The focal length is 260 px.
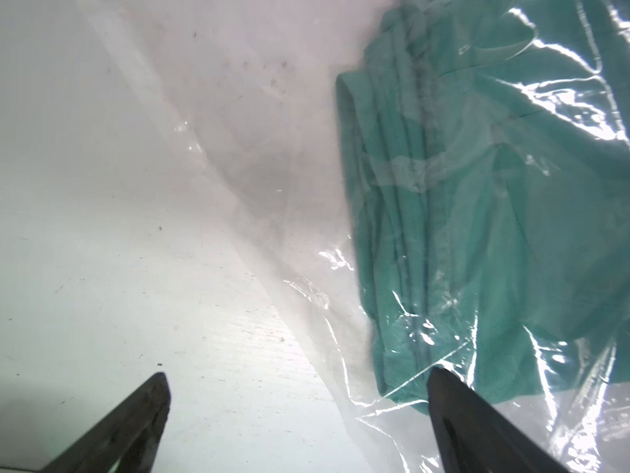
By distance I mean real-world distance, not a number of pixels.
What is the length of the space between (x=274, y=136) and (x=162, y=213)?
0.302 feet

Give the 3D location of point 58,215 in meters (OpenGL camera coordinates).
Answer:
(-0.170, 0.013, -0.167)

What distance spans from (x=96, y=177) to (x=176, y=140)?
0.187 ft

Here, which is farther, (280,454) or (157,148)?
(280,454)

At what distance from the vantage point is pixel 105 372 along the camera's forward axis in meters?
0.182

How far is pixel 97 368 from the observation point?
0.593ft

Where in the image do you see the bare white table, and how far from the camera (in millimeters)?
(51, 203), 166 millimeters

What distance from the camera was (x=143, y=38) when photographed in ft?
0.542

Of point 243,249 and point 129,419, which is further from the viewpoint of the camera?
point 243,249

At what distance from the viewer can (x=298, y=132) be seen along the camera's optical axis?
18.8 centimetres

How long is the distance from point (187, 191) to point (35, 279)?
0.375 feet

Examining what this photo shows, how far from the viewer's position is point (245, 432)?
20.4 cm

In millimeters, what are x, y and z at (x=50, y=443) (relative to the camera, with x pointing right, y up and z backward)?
(-190, -138, -181)

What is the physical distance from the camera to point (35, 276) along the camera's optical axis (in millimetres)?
168

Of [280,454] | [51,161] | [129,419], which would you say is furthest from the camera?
[280,454]

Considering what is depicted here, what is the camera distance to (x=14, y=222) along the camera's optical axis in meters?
0.163

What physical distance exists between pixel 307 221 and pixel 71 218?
15.8cm

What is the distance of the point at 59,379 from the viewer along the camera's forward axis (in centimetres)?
17.8
